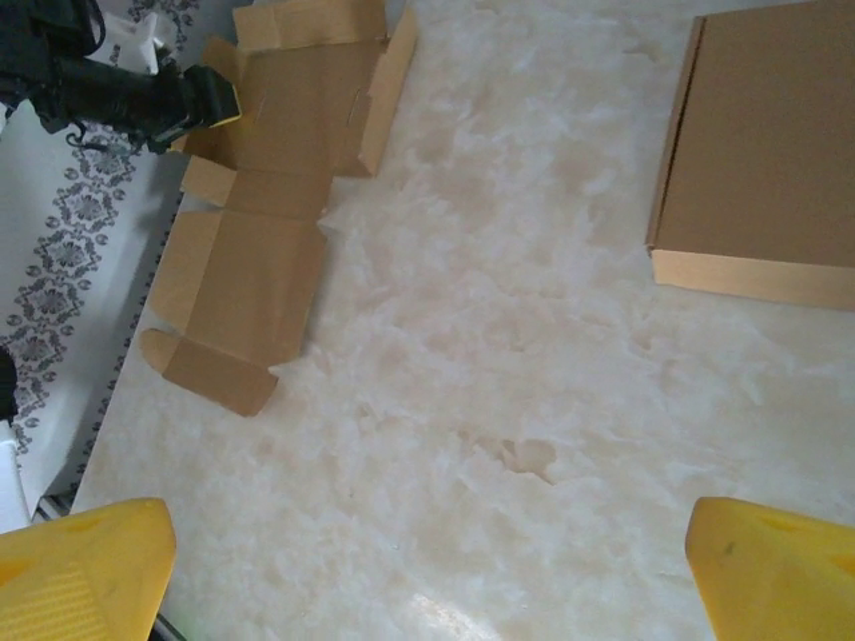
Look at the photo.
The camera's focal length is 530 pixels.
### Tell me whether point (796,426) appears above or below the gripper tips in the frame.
Above

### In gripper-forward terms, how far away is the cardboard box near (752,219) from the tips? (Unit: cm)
Roughly 20.7 centimeters

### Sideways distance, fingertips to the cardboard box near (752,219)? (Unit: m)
0.175 meters right

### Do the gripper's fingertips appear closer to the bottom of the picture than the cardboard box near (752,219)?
Yes

